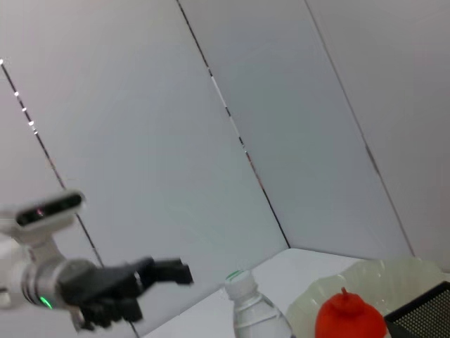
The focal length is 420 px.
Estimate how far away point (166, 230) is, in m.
0.95
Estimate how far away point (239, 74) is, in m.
0.90
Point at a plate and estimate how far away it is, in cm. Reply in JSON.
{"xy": [394, 275], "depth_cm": 60.0}
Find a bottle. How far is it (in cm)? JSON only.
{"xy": [249, 307], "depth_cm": 43.2}
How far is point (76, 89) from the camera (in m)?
0.89
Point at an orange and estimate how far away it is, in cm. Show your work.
Location: (347, 317)
Opposite edges: (318, 312), (379, 312)
Size in the image = 379 − 318 = 61 px
Actual size ≈ 7.3 cm
Depth = focal length × actual size / size in the image = 420 × 7.3 / 61 = 50.3 cm
